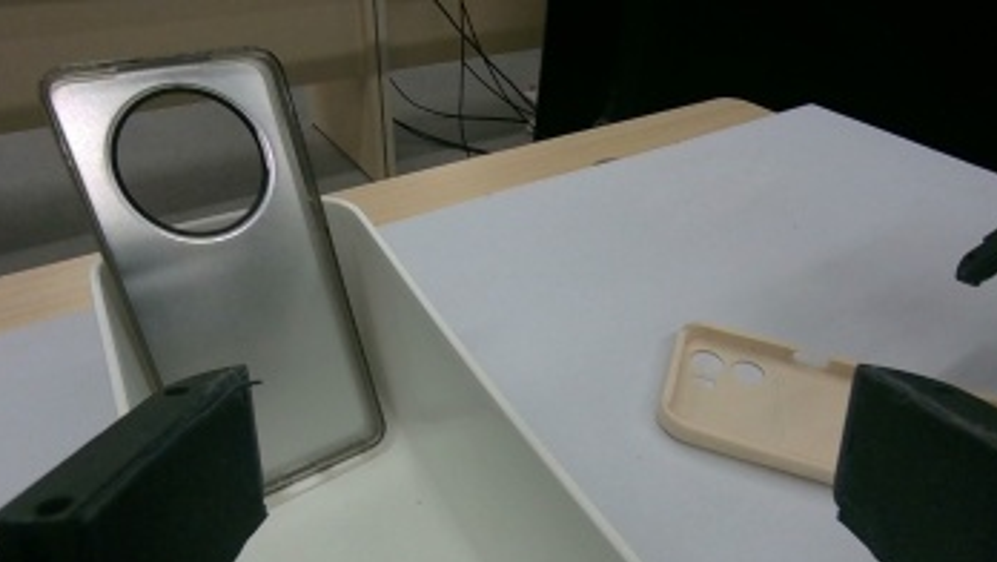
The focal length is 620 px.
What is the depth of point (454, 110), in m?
2.259
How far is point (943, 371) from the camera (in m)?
0.331
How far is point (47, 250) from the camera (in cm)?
158.7
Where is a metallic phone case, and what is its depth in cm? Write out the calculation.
Pixel: (230, 293)
Opposite edges: (155, 62), (294, 481)
Size in pixels = sqrt((294 - 155)**2 + (481 - 62)**2) = 441 px
Real size ~ 16.4 cm
Depth = focal length * real size / size in pixels = 620 * 16.4 / 441 = 23.1 cm
